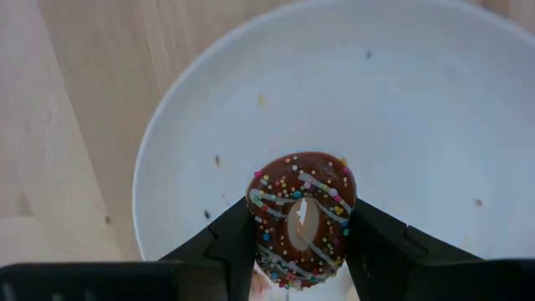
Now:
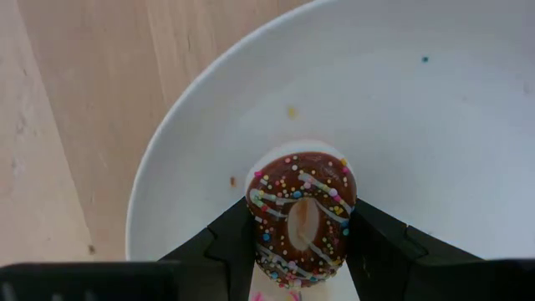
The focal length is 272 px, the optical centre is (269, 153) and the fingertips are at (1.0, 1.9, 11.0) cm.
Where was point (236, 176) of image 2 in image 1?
[220, 155]
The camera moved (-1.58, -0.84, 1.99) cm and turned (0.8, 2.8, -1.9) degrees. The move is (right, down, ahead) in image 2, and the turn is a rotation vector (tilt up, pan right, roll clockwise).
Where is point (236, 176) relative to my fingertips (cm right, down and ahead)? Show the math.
Match in image 1: (220, 155)
Lens distortion: small
Corrected for the turn = (220, 155) rotated by (-0.8, -2.8, 1.9) degrees = (206, 157)
Disparity in x = 206 - 236 = -30 px
Pixels from centre = 206 - 269 = -63 px
Depth = (focal length * move right - pixels from centre * move ahead) / disparity = (272 * (-1.58) - (-63) * 1.99) / (-30) = (-429.76 - (-125.37)) / (-30) = -304.39 / (-30) = 10.1 cm
Right of the camera = (x - centre x) * depth / focal length = (236 - 269) * 10.1 / 272 = -1.2 cm
Down from the camera = (y - centre y) * depth / focal length = (176 - 153) * 10.1 / 272 = 0.9 cm
Offset = (right, down, depth) - fingertips = (-1.2, 0.9, 10.1) - (1.0, 1.9, 11.0) = (-2.2, -1.0, -0.9) cm
Would closing now pinch that exact spot? maybe
